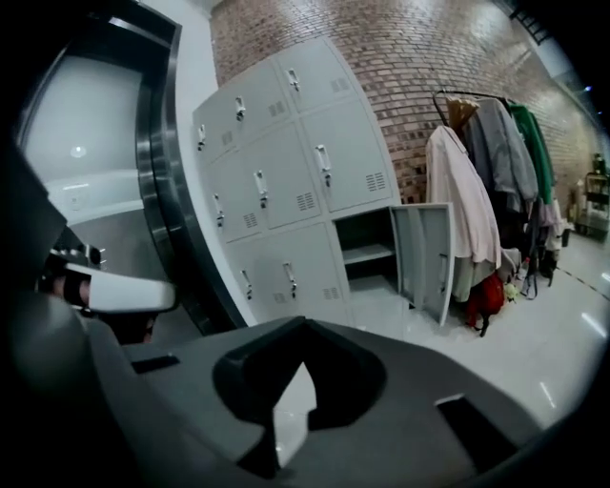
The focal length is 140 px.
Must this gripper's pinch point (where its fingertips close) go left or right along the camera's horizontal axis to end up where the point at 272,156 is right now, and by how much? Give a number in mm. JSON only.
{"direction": "left", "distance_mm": 132}

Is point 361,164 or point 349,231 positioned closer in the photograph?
point 361,164

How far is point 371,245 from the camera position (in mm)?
744

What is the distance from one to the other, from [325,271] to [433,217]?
462 mm

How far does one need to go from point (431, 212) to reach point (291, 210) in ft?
1.65

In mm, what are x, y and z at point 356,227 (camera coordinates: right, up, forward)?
(334, 95, 888)

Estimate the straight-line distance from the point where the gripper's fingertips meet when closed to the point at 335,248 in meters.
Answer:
0.51

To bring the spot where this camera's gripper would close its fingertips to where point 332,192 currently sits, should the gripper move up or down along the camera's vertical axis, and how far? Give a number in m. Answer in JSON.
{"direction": "up", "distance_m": 0.249}

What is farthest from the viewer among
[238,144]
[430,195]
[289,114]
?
[430,195]

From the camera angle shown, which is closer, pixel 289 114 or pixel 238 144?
pixel 289 114

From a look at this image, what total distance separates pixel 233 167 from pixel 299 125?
1.180 feet

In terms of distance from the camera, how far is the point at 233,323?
68.3cm

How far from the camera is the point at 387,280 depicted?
2.380 ft

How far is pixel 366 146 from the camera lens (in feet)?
1.50

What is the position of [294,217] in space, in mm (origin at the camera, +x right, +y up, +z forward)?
(-42, 104, 605)

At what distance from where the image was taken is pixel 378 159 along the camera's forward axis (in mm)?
460

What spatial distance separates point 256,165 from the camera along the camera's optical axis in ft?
1.90

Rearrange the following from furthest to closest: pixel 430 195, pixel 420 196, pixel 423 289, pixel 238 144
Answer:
pixel 420 196
pixel 430 195
pixel 238 144
pixel 423 289

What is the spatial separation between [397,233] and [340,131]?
457 millimetres

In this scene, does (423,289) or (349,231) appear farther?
(349,231)

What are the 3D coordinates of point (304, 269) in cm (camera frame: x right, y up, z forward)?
(-0.1, -12.7, 66.4)

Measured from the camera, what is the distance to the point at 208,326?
70.9 cm

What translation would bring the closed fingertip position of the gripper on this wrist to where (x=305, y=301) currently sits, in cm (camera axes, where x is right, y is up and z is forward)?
(1.0, -25.8, 61.0)

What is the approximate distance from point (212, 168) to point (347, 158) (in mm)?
673

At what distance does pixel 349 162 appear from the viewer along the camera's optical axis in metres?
0.49

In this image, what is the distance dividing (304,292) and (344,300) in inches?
7.99

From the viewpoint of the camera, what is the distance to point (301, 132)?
495 millimetres
